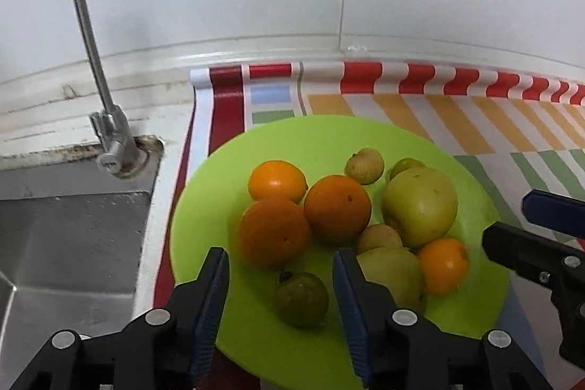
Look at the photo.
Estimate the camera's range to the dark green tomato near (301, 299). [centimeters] That's 14.9 centimeters.
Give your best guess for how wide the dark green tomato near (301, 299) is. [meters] My estimate is 0.028 meters.
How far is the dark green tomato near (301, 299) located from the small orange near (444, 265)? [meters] Just about 0.080 meters.
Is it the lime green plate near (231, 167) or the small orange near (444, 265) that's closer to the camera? The small orange is in front.
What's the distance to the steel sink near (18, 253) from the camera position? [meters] I'd estimate 0.306 meters.
